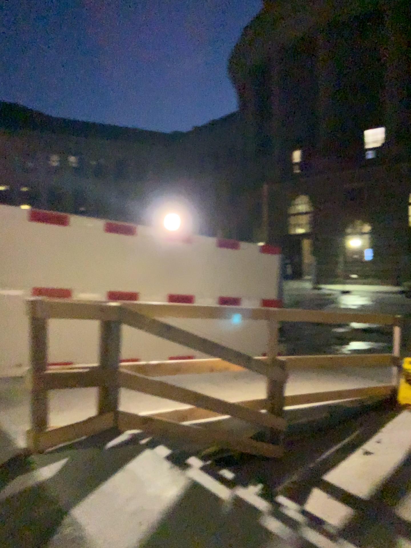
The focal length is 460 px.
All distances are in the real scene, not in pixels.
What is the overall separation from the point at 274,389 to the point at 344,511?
1339 mm

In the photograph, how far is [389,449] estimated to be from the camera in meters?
4.80

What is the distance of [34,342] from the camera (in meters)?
3.24

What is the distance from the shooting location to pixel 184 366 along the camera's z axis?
4.30 m

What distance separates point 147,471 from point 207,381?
167 cm

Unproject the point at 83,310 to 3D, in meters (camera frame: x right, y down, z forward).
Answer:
(-0.92, 0.32, 3.50)

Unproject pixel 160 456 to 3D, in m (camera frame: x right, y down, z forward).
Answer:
(-0.30, 1.28, 3.13)

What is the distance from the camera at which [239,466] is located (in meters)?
4.29

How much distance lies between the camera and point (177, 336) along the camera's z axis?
398 cm

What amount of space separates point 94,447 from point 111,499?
2.45 feet

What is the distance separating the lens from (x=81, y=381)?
350 centimetres

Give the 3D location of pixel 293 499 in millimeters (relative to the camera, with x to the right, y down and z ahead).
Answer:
(750, 1952, 3896)

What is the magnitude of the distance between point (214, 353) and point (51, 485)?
1887mm

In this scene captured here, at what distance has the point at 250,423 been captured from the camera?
4.69m

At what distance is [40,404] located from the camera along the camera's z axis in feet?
10.8

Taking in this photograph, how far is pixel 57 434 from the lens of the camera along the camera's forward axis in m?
3.47
